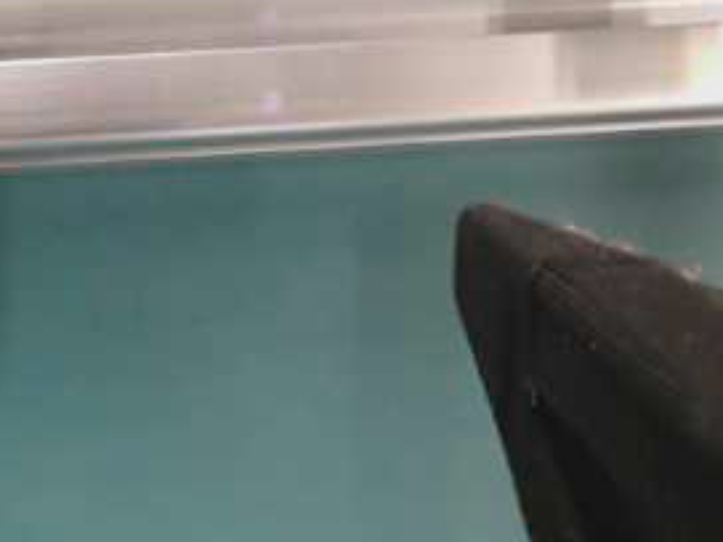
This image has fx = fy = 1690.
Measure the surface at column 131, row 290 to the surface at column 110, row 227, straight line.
1cm
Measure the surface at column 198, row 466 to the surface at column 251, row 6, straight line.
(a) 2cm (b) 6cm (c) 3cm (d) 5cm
(b) 6cm
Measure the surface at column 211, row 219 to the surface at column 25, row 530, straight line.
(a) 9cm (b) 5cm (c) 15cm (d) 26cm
(b) 5cm
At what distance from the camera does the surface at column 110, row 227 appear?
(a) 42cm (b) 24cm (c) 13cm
(b) 24cm
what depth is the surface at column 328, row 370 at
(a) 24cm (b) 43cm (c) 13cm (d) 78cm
(a) 24cm
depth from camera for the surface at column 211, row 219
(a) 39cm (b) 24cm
(b) 24cm
